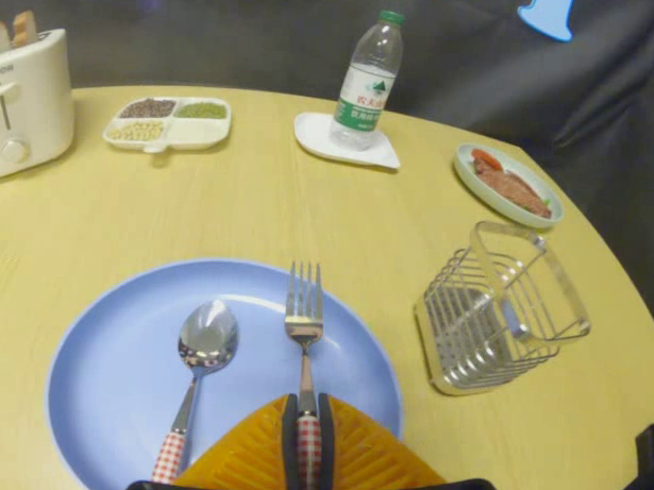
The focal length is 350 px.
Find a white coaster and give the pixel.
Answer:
(322, 140)

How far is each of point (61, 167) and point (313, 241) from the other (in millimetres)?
306

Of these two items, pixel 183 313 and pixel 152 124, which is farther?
pixel 152 124

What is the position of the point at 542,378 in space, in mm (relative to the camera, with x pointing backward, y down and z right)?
(-258, 139, 204)

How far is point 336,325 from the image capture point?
0.747 ft

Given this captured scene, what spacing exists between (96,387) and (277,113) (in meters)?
0.493

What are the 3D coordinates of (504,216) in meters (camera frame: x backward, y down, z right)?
(-0.462, -0.051, 0.259)

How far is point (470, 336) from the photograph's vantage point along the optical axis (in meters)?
0.199

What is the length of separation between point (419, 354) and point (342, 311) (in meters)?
0.082

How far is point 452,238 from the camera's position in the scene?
1.254 feet

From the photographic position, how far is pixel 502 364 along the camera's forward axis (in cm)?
18.3

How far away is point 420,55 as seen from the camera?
1.921ft

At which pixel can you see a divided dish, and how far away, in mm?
(169, 123), 380 mm

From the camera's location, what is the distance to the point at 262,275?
23.6 centimetres

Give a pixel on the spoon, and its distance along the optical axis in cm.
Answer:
(200, 366), 19.1 cm

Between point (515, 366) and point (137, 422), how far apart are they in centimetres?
23.5

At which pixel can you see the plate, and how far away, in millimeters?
[104, 396], 158 millimeters

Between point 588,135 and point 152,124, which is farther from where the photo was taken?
point 588,135

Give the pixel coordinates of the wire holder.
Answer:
[502,307]

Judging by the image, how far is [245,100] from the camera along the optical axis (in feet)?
1.735

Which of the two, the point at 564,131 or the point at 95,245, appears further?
the point at 564,131

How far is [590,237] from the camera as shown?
50.8cm

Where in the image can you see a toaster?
(14, 115)
